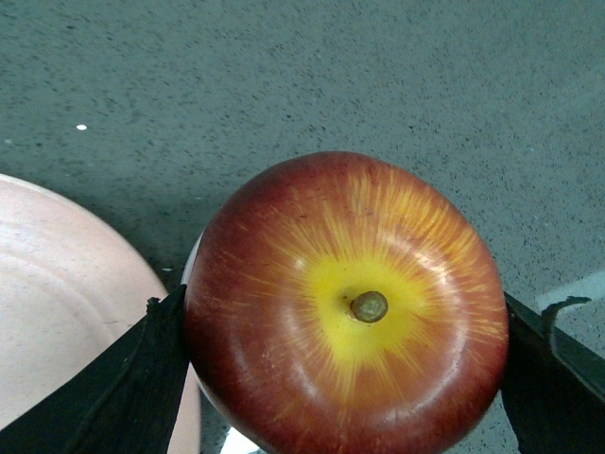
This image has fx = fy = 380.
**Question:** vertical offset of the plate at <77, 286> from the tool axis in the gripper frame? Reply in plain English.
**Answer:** The gripper should go 3.8 cm down.

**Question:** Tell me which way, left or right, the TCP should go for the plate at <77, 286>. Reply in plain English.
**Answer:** The plate at <77, 286>? left.

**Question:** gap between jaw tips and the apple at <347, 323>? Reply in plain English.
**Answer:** Around 1 inch to the apple at <347, 323>.

